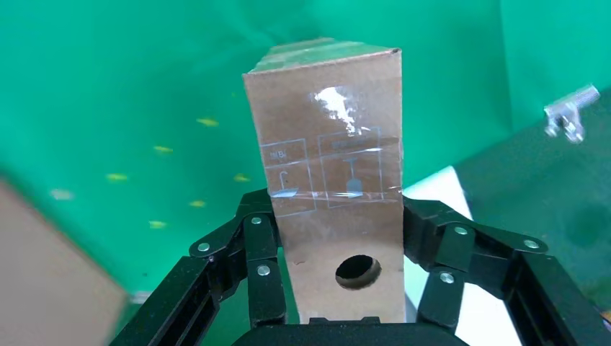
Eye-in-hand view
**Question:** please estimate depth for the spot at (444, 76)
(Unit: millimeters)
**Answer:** Looks like 358 mm.

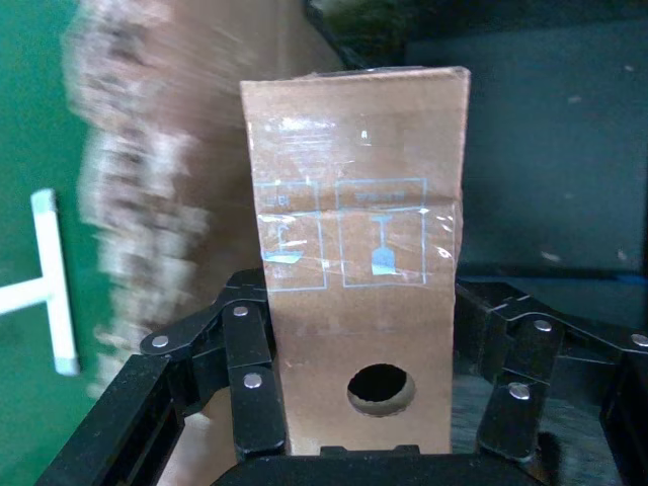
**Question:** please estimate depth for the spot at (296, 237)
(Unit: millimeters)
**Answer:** Looks like 120 mm.

